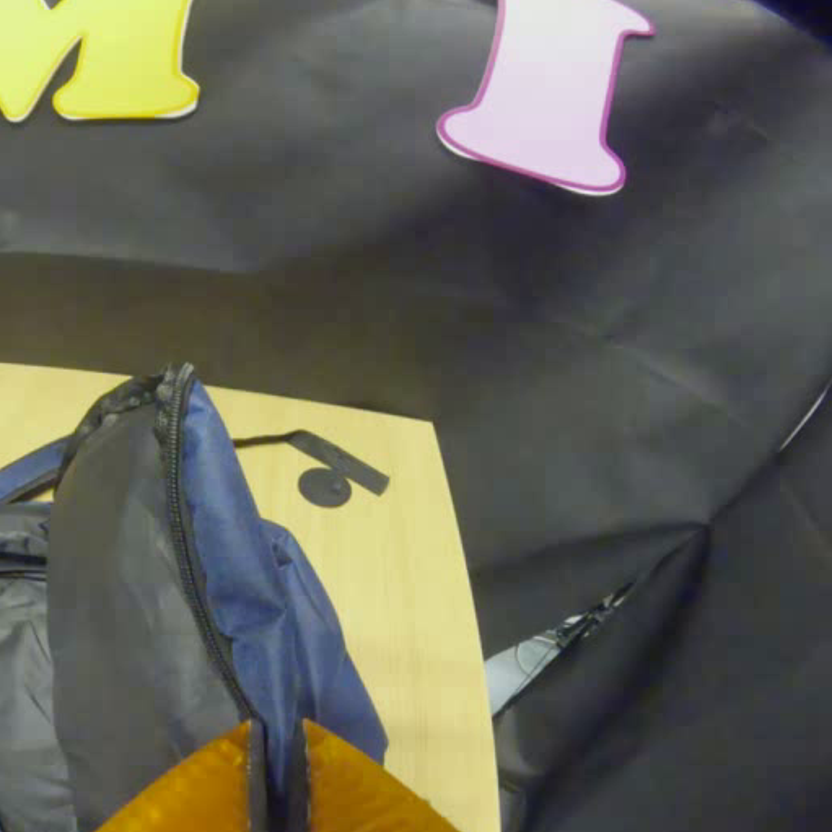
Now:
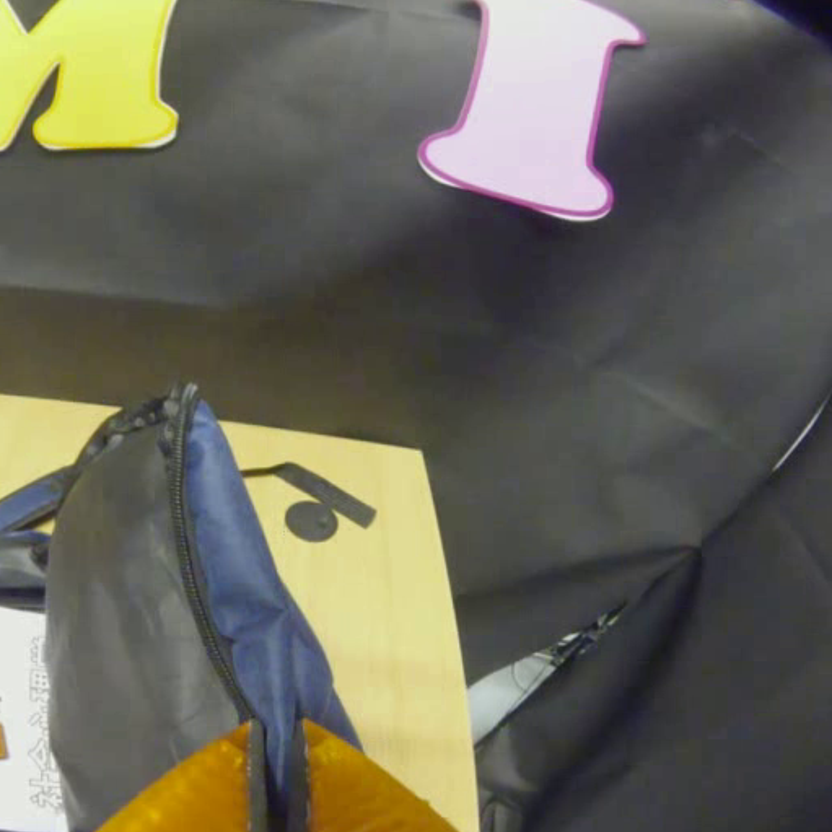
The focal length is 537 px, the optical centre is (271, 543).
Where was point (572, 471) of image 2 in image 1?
[582, 446]
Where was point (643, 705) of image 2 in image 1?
[651, 686]
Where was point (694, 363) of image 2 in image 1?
[703, 341]
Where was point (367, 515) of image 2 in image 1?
[380, 483]
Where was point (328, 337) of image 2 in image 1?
[343, 306]
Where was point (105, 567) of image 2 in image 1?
moved
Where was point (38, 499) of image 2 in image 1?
[46, 464]
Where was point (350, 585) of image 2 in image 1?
[364, 554]
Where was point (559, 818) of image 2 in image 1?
[563, 804]
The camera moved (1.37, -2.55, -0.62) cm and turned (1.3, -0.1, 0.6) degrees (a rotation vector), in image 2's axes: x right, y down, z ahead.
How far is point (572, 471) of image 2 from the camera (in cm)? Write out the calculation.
In image 1: (582, 446)
Lens distortion: too large to triangulate
Estimated depth ≈ 56.9 cm
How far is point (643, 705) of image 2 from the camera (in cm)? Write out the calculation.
In image 1: (651, 686)
Lens distortion: too large to triangulate
Estimated depth ≈ 64.8 cm
